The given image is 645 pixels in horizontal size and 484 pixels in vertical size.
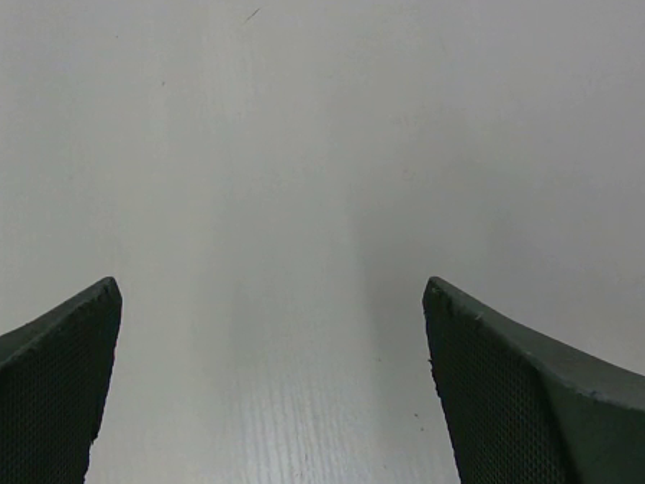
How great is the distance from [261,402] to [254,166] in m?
0.11

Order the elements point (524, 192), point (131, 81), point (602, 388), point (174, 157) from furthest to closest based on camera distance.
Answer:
point (131, 81) → point (174, 157) → point (524, 192) → point (602, 388)

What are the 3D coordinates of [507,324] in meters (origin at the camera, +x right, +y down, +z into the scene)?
(0.036, 0.016, 0.114)

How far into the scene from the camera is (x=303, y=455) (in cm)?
23.5

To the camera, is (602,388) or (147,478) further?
(147,478)

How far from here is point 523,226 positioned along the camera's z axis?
0.23m

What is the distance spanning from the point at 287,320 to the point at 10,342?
158 millimetres

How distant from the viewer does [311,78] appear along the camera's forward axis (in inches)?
10.84

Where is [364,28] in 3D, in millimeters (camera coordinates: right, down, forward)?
(21, -105, 273)

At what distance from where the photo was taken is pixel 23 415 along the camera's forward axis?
91mm

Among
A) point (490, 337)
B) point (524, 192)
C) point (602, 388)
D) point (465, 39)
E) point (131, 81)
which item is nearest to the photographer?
point (602, 388)

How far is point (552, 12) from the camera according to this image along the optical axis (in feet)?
0.81

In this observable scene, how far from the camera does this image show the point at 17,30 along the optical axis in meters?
0.35

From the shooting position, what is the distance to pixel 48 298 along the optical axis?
0.29 m

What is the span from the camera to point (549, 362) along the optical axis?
9.4 cm

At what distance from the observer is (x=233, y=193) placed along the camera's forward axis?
0.897 feet

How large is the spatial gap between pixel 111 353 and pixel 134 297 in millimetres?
141

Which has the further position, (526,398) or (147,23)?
(147,23)

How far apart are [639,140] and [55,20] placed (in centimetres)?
33.5

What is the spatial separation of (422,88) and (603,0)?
0.08m

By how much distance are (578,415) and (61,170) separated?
0.30 meters

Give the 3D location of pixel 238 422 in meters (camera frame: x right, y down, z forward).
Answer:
(-0.037, 0.078, 0.246)

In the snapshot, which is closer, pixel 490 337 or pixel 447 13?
pixel 490 337
